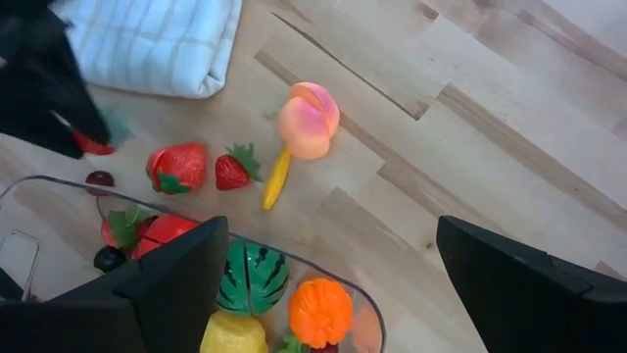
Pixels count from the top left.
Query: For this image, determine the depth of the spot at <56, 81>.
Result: 19.4 centimetres.
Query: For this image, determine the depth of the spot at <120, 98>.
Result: 31.2 centimetres.
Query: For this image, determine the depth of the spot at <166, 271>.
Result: 6.7 centimetres.
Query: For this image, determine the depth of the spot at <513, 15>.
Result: 27.3 centimetres.
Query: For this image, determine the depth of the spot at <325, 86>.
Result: 28.9 centimetres.
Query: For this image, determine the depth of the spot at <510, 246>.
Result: 8.1 centimetres.
